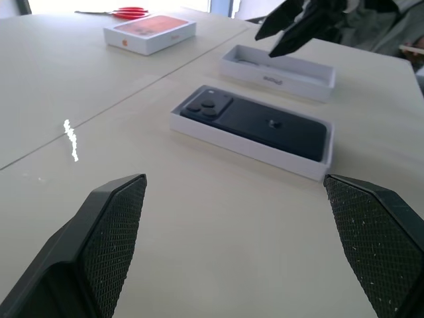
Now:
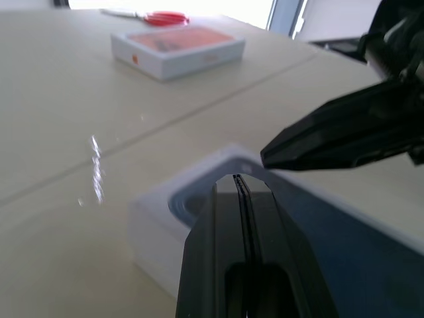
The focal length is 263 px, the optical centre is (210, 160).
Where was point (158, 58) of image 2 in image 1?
[142, 40]
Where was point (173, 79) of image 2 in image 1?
[153, 53]
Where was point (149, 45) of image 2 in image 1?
[133, 32]
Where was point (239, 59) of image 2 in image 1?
[194, 36]
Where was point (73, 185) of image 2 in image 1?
[124, 108]
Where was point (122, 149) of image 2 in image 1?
[141, 91]
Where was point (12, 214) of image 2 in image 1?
[103, 120]
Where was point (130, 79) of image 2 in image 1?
[125, 56]
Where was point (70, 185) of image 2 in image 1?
[123, 108]
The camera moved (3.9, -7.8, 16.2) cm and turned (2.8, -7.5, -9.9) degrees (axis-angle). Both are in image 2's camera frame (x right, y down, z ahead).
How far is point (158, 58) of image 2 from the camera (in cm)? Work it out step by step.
In image 1: (142, 40)
Lens distortion: small
Without the rotation = (142, 40) rotated by (-2.8, 7.5, 9.9) degrees = (198, 51)
Disparity in x = 198 - 158 = 40 px
Pixels from centre = 198 - 210 = -12 px
Depth = (focal length × move right - pixels from centre × move ahead) / disparity = (263 × 3.9 - (-12) × 16.2) / 40 = (1025.7 - (-194.4)) / 40 = 1220.1 / 40 = 30.5 cm
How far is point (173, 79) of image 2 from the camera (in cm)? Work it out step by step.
In image 1: (153, 53)
Lens distortion: small
Without the rotation = (153, 53) rotated by (-2.8, 7.5, 9.9) degrees = (206, 64)
Disparity in x = 206 - 173 = 33 px
Pixels from centre = 206 - 210 = -4 px
Depth = (focal length × move right - pixels from centre × move ahead) / disparity = (263 × 3.9 - (-4) × 16.2) / 33 = (1025.7 - (-64.8)) / 33 = 1090.5 / 33 = 33.0 cm
